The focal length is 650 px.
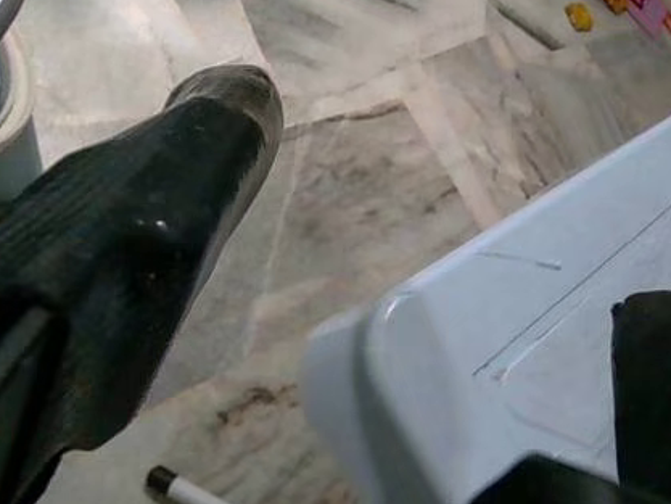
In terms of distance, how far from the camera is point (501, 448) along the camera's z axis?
6.28 inches

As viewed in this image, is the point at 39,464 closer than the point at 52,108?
Yes

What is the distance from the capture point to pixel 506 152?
1.244 meters

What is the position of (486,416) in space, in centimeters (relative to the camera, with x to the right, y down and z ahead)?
(3.7, 4.0, 16.0)

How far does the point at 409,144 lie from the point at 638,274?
951 millimetres

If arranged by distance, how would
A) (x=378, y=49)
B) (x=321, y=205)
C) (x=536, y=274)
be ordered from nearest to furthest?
1. (x=536, y=274)
2. (x=321, y=205)
3. (x=378, y=49)

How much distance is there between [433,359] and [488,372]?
1.8cm

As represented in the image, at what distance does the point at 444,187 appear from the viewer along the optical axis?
3.774 feet

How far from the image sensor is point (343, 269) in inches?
39.80

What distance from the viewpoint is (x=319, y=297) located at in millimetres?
980

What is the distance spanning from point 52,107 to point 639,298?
0.890 metres

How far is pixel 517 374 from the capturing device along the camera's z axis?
170 mm

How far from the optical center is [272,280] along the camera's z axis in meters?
0.952

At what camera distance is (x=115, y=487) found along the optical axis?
0.789 meters

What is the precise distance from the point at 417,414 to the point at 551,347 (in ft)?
0.171

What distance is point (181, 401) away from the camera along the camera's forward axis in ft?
2.787

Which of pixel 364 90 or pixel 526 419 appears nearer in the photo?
pixel 526 419

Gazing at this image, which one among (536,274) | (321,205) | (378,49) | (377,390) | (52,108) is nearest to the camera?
(377,390)

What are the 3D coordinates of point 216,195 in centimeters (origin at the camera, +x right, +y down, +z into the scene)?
(-1.2, -0.6, 6.9)

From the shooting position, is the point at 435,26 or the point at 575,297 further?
the point at 435,26

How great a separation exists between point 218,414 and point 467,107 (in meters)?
0.729

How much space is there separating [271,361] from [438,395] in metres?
0.784

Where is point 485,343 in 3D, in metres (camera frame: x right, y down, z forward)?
(0.039, 0.024, 0.167)
